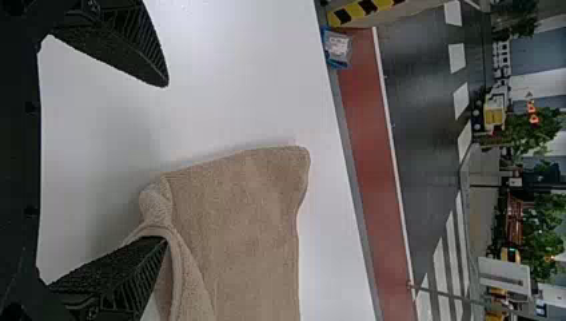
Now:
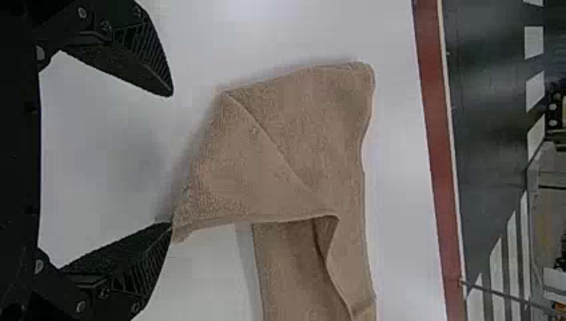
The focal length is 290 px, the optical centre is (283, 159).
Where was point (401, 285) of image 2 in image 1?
out of view
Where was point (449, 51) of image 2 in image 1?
[386, 74]
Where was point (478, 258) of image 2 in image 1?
[422, 257]
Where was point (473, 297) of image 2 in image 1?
[421, 300]
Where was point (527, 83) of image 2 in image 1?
[454, 96]
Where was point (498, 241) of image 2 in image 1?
[439, 241]
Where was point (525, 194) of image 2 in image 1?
[459, 193]
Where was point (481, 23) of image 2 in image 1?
[412, 45]
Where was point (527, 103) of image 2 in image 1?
[456, 113]
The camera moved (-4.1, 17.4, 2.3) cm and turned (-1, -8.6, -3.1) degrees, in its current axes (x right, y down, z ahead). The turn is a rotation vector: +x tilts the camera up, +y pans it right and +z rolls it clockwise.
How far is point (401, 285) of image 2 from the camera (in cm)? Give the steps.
Same point in image 1: out of view, so can't triangulate
Estimated depth ≈ 51.2 cm
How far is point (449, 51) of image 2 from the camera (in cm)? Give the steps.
Same point in image 1: (386, 74)
Lens distortion: small
Without the rotation = (386, 74) rotated by (1, 8.6, 3.1) degrees = (444, 70)
Shift in y = 70 − 51 = 19 px
Pixels from centre = 70 − 159 = -89 px
Depth = (focal length × move down − pixels from centre × move ahead) / shift = (290 × 17.4 − (-89) × 2.3) / 19 = (5046 − (-204.7)) / 19 = 5250.7 / 19 = 276.4 cm
